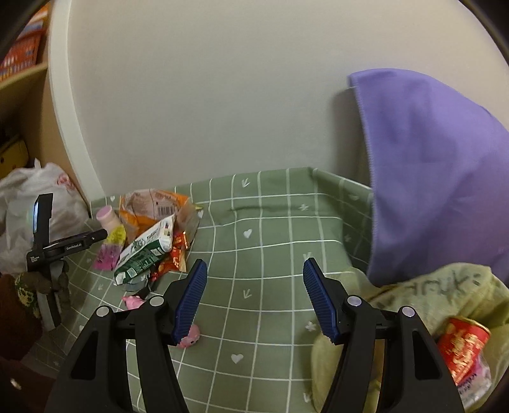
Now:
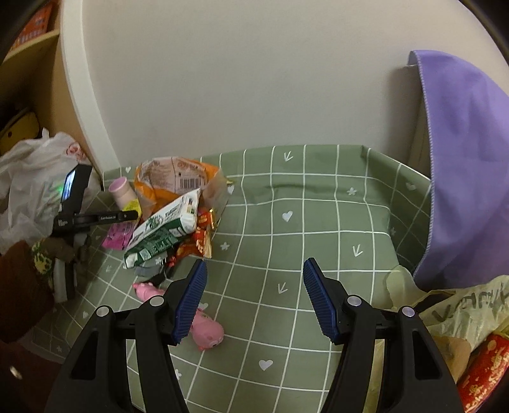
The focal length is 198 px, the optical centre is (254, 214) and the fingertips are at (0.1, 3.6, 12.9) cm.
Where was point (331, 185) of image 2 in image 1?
[284, 204]
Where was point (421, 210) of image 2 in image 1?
[368, 217]
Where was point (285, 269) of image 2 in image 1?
[249, 277]
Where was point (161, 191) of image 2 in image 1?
[142, 218]
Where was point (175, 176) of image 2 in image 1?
[153, 204]
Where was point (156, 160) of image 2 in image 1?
[137, 192]
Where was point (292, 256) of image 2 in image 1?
[253, 267]
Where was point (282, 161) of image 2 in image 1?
[240, 187]
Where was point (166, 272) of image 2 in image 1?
[150, 286]
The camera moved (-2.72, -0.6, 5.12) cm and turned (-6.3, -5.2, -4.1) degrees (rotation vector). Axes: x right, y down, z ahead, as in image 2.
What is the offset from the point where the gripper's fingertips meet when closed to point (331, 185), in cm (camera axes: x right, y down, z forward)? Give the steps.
In image 1: (284, 204)
Lens distortion: too large to triangulate
Estimated depth ~ 25.7 cm
Right of the camera ~ 10.7 cm
Down from the camera ~ -4.0 cm
Offset = (right, down, depth) - fingertips = (10.7, -4.0, 25.7) - (0.1, 3.6, 12.9) = (10.6, -7.6, 12.8) cm
Would the fingertips close on that exact spot? no
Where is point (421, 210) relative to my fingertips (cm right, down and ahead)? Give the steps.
In image 1: (368, 217)
Lens distortion: too large to triangulate
Estimated depth ~ 18.2 cm
Right of the camera ~ 21.2 cm
Down from the camera ~ -0.4 cm
Offset = (right, down, depth) - fingertips = (21.2, -0.4, 18.2) - (0.1, 3.6, 12.9) = (21.1, -4.0, 5.3) cm
Would the fingertips close on that exact spot? no
